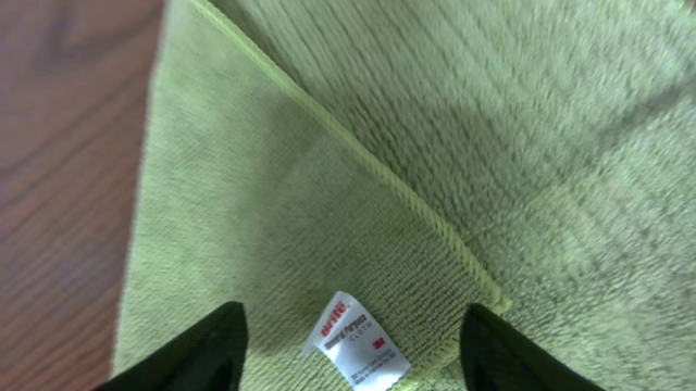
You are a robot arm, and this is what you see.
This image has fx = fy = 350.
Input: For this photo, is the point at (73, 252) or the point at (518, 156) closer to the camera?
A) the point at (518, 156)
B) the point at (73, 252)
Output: A) the point at (518, 156)
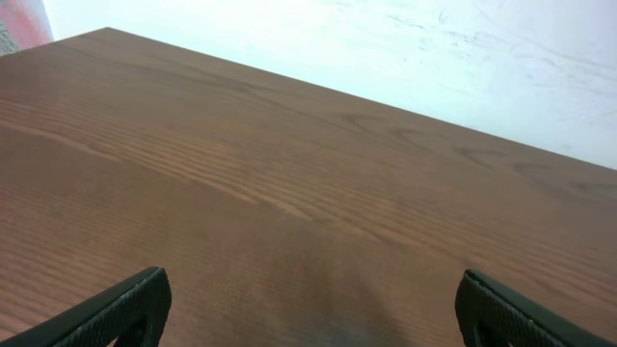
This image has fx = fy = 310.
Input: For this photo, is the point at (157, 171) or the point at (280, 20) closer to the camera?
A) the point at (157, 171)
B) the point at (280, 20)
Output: A) the point at (157, 171)
